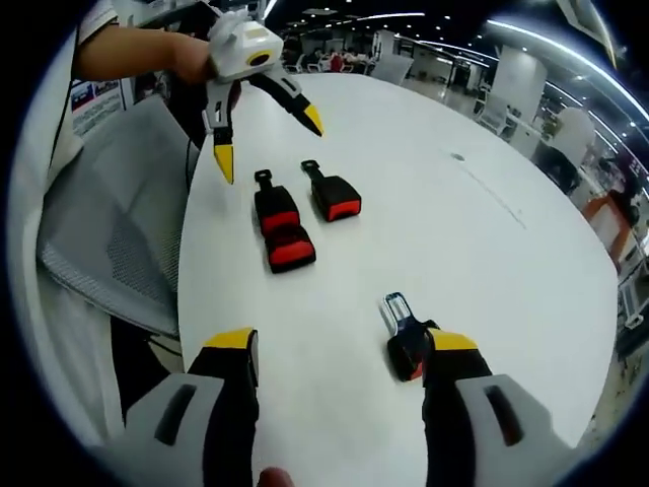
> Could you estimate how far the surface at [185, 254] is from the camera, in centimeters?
23.5
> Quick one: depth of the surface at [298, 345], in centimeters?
18.1
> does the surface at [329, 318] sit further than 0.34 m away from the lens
No
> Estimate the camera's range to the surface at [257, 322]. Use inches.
7.5
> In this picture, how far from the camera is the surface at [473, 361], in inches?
2.5
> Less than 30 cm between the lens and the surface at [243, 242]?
Yes
